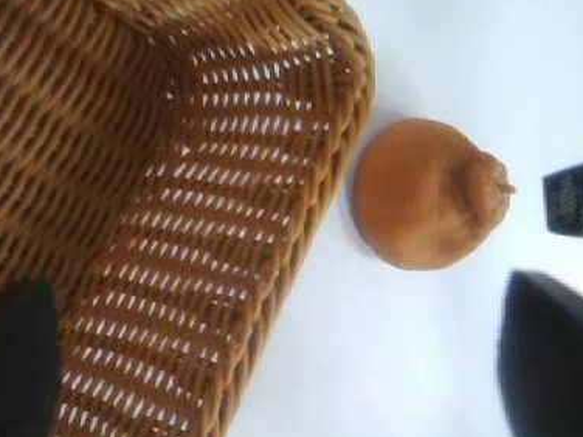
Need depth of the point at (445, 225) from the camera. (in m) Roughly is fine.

0.45 m

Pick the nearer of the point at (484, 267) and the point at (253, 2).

The point at (253, 2)

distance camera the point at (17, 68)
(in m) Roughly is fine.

0.29 m

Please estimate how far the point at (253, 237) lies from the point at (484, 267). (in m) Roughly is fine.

0.30 m

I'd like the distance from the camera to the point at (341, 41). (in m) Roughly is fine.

0.29 m

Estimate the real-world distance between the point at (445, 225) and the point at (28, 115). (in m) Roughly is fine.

0.24 m

